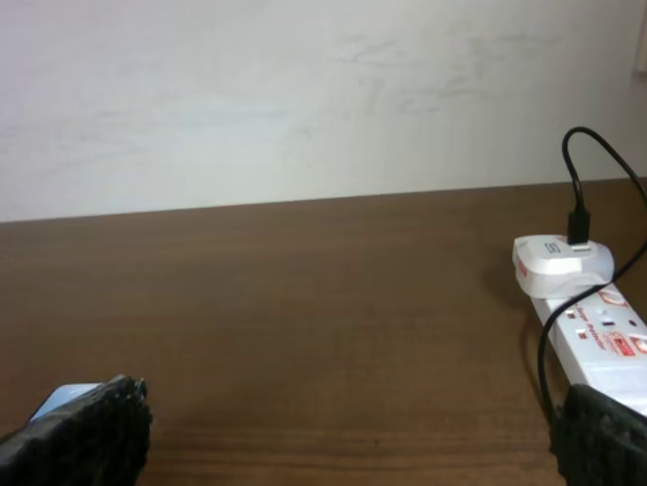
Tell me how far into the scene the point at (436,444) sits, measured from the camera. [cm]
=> That's 26.9 cm.
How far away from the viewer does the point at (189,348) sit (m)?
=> 0.386 m.
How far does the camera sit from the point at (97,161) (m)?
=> Depth: 0.645 m.
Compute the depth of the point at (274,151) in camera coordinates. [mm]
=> Approximately 607 mm.
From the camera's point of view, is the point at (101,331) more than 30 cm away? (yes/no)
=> yes
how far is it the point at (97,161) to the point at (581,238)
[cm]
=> About 62.2 cm.
